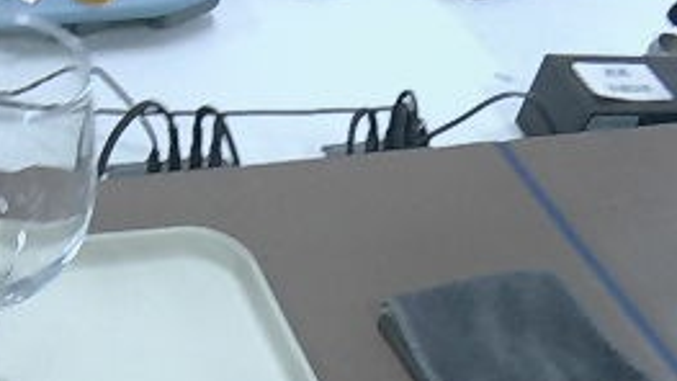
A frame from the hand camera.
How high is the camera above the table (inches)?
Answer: The camera is at 17.2 inches.
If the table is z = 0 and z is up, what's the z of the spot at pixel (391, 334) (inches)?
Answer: Its height is 0.0 inches.
